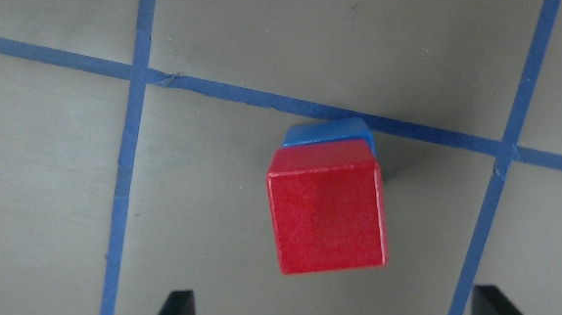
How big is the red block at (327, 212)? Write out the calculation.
True size ≈ 6.2 cm
Edges: (320, 144), (333, 269)
Apparent size = √((333 - 320)² + (269 - 144)²) = 126 px
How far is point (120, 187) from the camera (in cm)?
30.4
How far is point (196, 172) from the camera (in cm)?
29.9
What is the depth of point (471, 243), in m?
0.30
